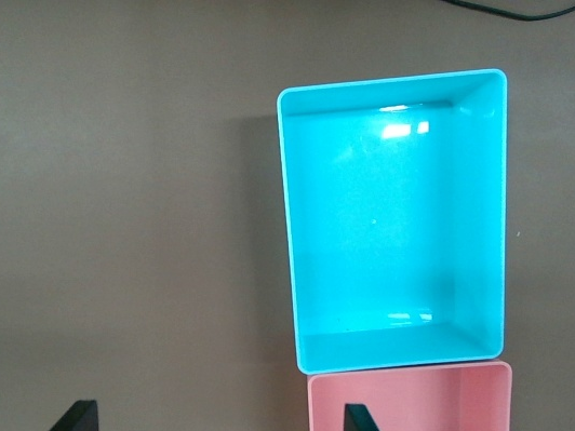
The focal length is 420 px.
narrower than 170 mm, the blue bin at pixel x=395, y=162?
no
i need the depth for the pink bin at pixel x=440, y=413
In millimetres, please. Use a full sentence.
The z-distance from the camera to the pink bin at pixel x=440, y=413 is 603 mm.
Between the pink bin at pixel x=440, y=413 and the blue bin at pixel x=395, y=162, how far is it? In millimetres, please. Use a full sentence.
The actual distance between the blue bin at pixel x=395, y=162 and the pink bin at pixel x=440, y=413 is close to 365 mm.
